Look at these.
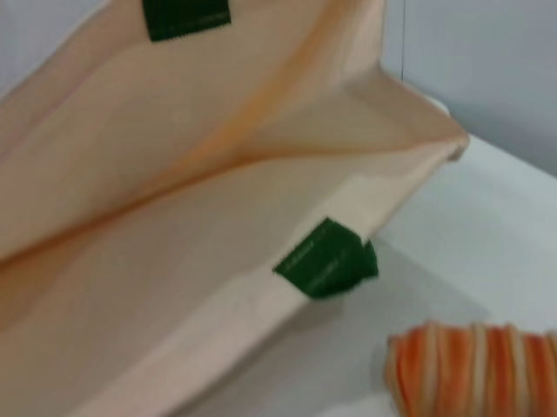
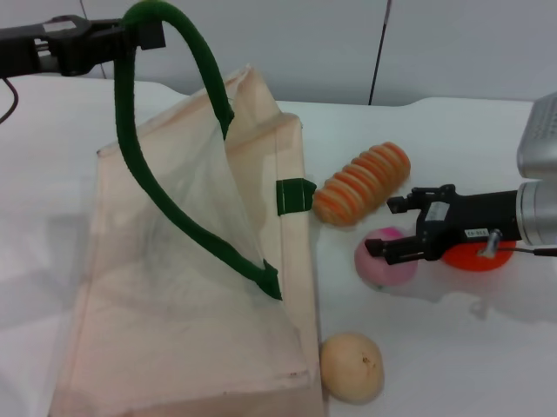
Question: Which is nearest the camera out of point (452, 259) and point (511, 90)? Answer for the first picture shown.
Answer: point (452, 259)

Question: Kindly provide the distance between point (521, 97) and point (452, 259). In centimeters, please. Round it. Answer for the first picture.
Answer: 18

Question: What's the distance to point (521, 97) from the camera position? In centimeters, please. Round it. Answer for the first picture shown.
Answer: 43

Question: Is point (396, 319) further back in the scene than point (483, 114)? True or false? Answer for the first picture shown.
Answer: false

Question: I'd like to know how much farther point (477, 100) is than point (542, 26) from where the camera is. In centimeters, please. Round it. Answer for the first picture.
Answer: 8

